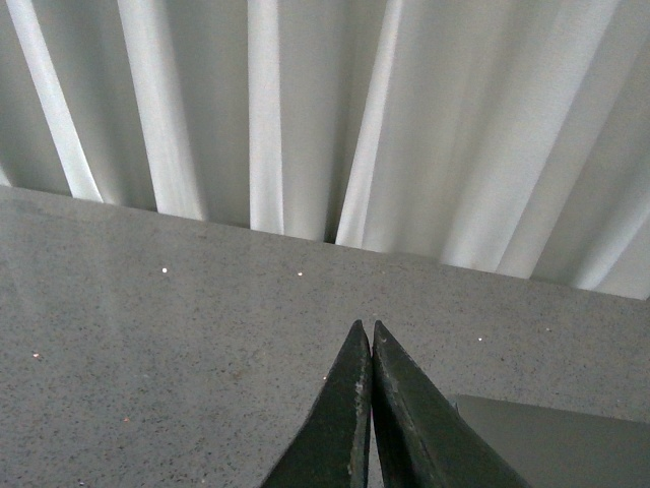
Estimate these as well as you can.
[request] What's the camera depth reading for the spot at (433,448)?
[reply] Roughly 6 cm.
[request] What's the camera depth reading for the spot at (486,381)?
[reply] Roughly 41 cm.
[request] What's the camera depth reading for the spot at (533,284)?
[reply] Roughly 56 cm.
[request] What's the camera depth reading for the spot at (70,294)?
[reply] Roughly 45 cm.
